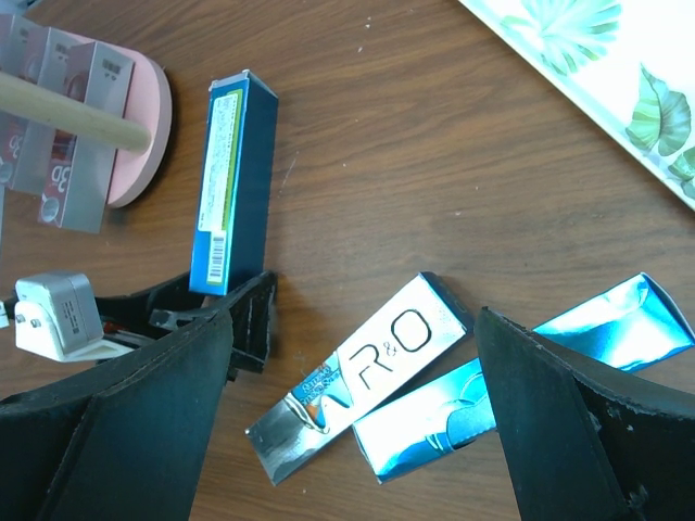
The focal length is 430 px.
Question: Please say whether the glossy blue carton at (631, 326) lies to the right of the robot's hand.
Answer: yes

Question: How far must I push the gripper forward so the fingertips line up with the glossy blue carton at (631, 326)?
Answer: I'd say 2.6 cm.

